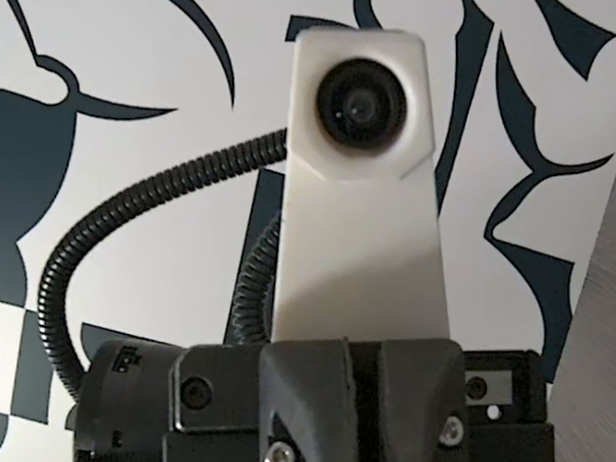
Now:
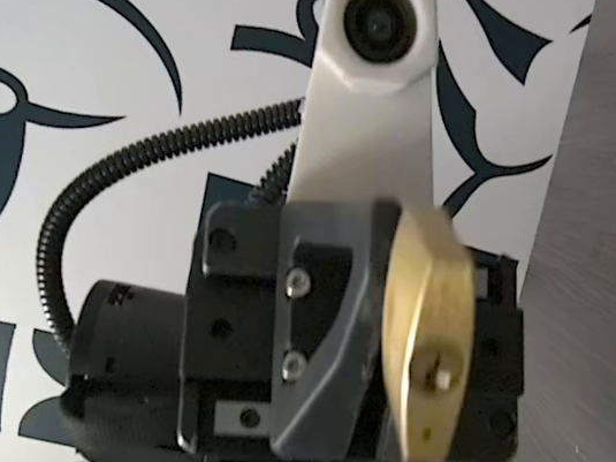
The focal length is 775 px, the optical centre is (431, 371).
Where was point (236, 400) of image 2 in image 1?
moved
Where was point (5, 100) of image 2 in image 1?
[56, 91]
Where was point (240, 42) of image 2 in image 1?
[295, 32]
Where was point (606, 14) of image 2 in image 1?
out of view
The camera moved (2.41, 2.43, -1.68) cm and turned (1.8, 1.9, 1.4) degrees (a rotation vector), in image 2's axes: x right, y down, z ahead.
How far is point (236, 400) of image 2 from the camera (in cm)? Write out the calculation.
In image 1: it moved, so can't triangulate
Estimated depth ≈ 22.5 cm
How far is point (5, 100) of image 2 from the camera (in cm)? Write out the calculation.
In image 1: (56, 91)
Lens distortion: small, but non-square pixels can throw off triangulation
Estimated depth ≈ 65.3 cm
